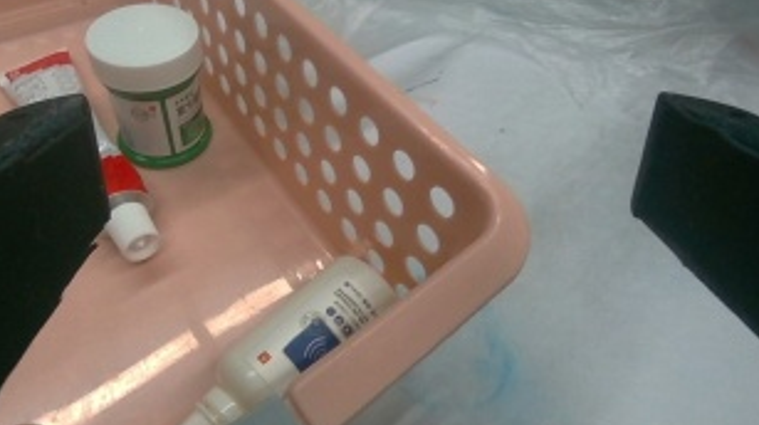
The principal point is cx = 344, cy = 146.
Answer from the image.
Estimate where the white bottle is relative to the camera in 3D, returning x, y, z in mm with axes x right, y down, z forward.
(-3, 46, 155)

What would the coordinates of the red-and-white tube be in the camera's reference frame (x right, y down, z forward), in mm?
(-134, -31, 238)

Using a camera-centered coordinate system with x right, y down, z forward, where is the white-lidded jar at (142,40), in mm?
(-73, -38, 194)

